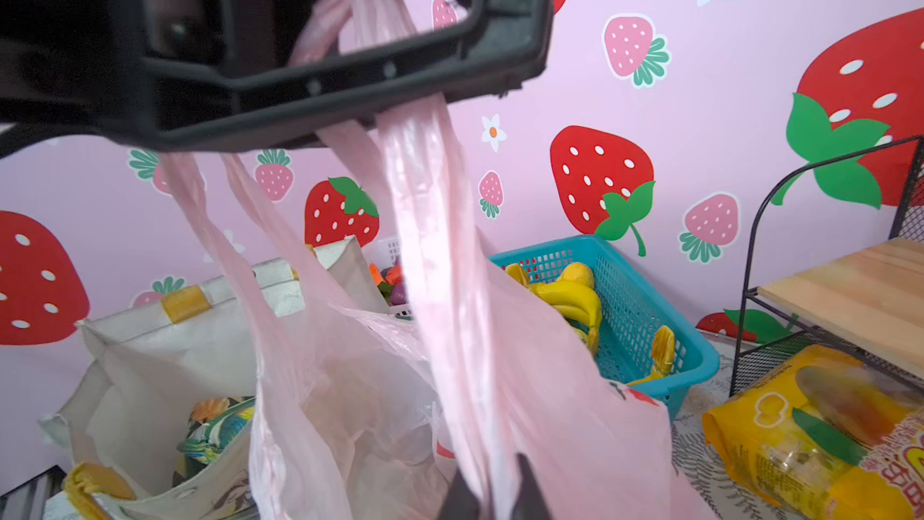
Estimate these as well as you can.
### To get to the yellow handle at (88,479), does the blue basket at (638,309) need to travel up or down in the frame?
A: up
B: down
B

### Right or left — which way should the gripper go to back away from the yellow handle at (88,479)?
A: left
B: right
B

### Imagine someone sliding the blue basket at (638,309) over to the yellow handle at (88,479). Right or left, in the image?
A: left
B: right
A

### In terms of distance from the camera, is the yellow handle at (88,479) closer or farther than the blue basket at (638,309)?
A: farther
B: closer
B

